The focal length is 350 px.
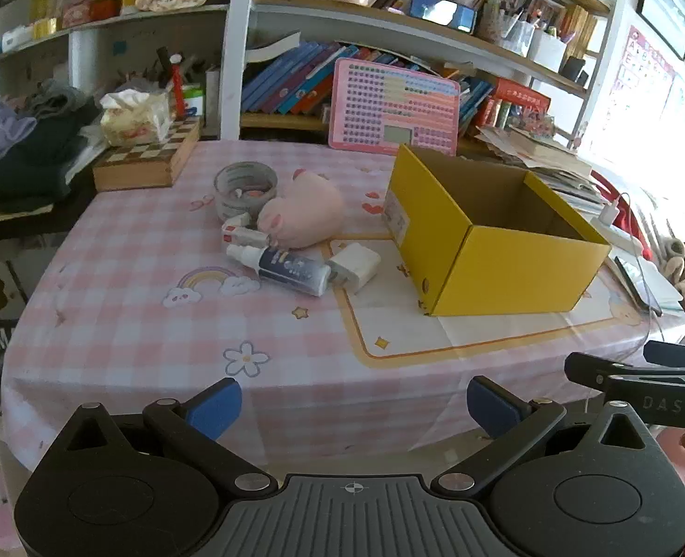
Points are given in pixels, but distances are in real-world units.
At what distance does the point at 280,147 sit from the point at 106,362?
0.567 m

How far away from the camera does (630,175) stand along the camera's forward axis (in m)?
1.204

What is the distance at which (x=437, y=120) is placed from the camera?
757 millimetres

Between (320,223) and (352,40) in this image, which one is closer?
(320,223)

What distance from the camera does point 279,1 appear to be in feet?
1.757

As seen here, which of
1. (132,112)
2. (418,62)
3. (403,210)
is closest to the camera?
(403,210)

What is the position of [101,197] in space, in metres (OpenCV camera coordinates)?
(-0.399, -0.139, 0.467)

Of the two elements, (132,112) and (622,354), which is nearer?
(622,354)

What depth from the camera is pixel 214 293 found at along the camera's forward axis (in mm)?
351

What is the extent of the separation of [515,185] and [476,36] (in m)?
0.498

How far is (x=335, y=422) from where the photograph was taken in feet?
1.049

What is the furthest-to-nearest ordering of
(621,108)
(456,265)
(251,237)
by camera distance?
(621,108) → (251,237) → (456,265)

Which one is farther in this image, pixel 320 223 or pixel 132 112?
pixel 132 112

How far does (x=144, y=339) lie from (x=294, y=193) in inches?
9.17

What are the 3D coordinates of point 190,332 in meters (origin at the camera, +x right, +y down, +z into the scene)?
(-0.145, 0.050, 0.307)

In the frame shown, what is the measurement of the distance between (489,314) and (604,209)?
550 mm

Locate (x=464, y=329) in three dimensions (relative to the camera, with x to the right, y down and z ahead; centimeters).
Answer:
(13.5, 5.5, 36.6)

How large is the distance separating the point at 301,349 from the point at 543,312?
0.315m

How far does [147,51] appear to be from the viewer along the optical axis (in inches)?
28.85

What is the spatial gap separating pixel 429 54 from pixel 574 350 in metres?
0.860

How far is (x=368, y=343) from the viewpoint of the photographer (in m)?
0.332

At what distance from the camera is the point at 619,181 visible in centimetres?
110.0

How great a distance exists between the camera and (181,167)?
0.556 m
